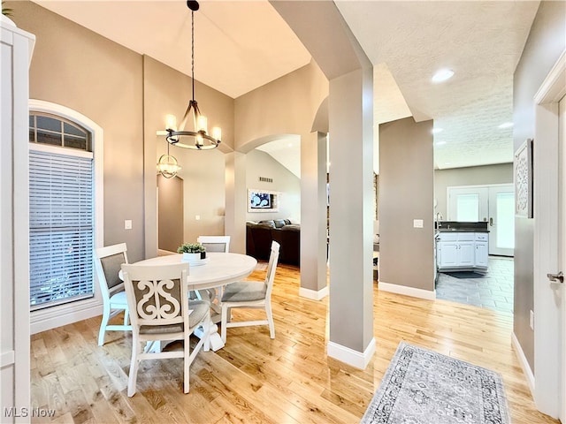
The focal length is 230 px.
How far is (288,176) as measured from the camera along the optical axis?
33.6ft

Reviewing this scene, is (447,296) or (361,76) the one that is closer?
(361,76)

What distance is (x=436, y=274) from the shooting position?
14.0ft

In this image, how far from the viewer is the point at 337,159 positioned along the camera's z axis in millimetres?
2002

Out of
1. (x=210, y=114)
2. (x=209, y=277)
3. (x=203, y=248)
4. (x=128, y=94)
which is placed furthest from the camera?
(x=210, y=114)

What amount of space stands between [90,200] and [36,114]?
1048 millimetres

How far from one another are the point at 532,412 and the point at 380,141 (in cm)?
340

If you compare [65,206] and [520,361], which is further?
[65,206]

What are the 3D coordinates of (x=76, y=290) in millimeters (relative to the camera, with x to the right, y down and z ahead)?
(-2501, 948, 2812)

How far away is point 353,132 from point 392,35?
0.77 meters

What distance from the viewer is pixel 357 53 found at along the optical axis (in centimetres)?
181

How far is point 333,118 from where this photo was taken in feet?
6.63

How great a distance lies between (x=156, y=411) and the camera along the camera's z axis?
4.84 ft

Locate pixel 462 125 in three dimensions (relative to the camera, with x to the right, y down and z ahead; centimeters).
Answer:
(281, -135, 362)

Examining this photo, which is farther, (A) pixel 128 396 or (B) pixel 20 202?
(A) pixel 128 396

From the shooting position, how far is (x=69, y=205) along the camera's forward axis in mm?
2773

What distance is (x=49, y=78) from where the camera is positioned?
102 inches

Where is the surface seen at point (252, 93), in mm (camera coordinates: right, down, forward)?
(-554, -2161, 4219)

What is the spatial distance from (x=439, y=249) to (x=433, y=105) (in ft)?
10.5

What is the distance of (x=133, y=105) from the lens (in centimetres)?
325

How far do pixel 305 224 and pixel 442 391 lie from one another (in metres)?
2.29

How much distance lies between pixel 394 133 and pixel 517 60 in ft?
5.56

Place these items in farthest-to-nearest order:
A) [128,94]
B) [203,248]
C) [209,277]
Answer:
[128,94] > [203,248] > [209,277]
